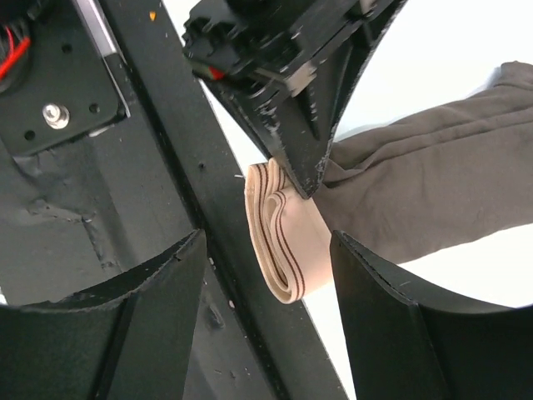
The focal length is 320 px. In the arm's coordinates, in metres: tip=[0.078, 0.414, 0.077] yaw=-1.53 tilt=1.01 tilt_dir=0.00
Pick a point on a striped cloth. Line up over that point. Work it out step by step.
Striped cloth: pixel (289, 232)
Where the gripper would land: (259, 241)
Error right in the picture ~ 0.017 m
Error up in the picture ~ 0.005 m
Picture right, in the arm's axes = (cos(yaw), sin(yaw)) = (cos(-1.53), sin(-1.53)) = (0.041, -0.999)
Picture up, in the arm's axes = (-sin(yaw), cos(yaw)) = (0.999, 0.041)
Move = error right * picture right + error up * picture up = 0.017 * (0.041, -0.999) + 0.005 * (0.999, 0.041) = (0.006, -0.017) m
Target = tip + move = (0.078, 0.414) + (0.006, -0.017) = (0.084, 0.397) m
Length of the move = sqrt(0.006**2 + (-0.017)**2) = 0.018 m
Lined up to begin with (within 0.02 m)? 0.018 < 0.02, so yes
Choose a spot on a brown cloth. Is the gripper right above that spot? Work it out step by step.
Brown cloth: pixel (434, 181)
Where the gripper would land: (259, 241)
Error right in the picture ~ 0.134 m
Error up in the picture ~ 0.045 m
Picture right, in the arm's axes = (cos(yaw), sin(yaw)) = (cos(-1.53), sin(-1.53)) = (0.041, -0.999)
Picture up, in the arm's axes = (-sin(yaw), cos(yaw)) = (0.999, 0.041)
Move = error right * picture right + error up * picture up = 0.134 * (0.041, -0.999) + 0.045 * (0.999, 0.041) = (0.050, -0.132) m
Target = tip + move = (0.078, 0.414) + (0.050, -0.132) = (0.128, 0.282) m
Length of the move = sqrt(0.050**2 + (-0.132)**2) = 0.141 m
Lined up (within 0.02 m)? 0.141 >= 0.02, so no
